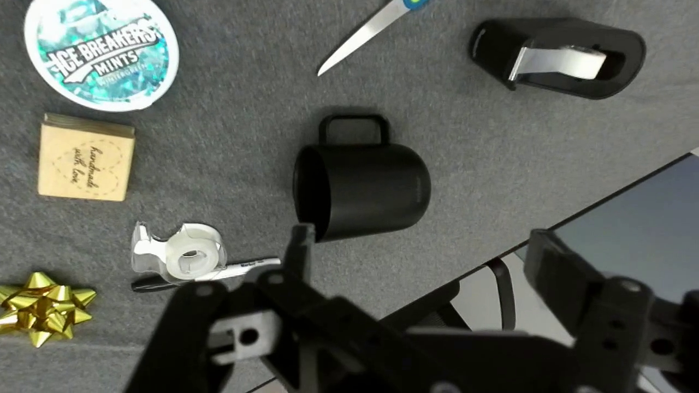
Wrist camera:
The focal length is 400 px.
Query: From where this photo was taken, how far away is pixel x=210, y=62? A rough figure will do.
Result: 29 cm.
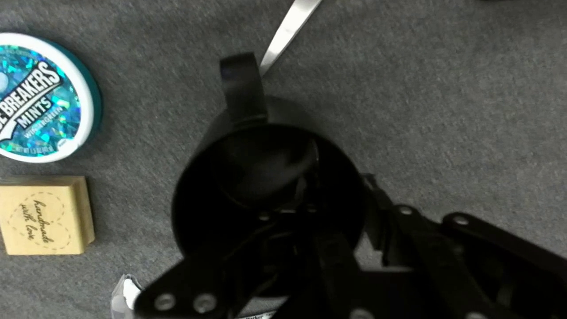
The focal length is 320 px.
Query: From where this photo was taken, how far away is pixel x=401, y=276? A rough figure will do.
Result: 9 cm.
